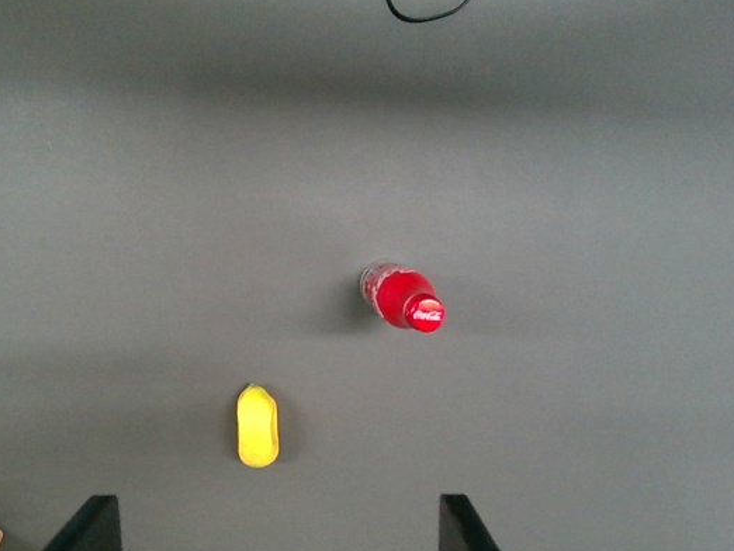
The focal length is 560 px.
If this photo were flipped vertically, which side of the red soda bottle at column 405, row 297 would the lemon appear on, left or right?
left
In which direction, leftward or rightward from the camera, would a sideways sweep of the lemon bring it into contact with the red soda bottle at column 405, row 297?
rightward
